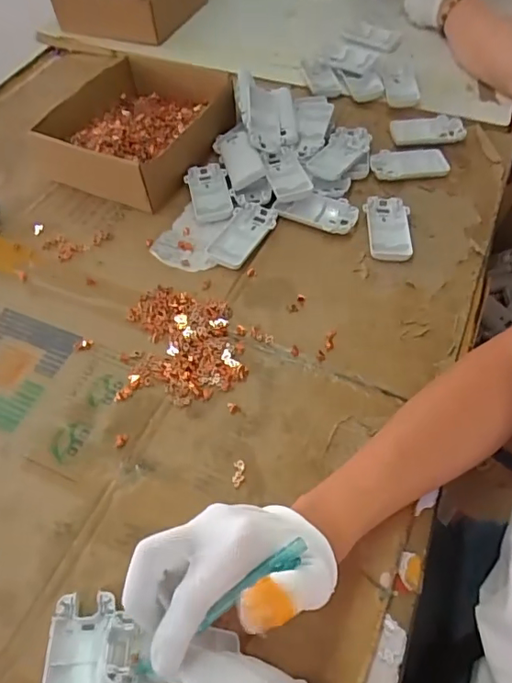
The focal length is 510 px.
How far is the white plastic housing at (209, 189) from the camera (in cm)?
63.2
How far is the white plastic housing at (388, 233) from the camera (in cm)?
58.0
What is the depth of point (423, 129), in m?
0.678
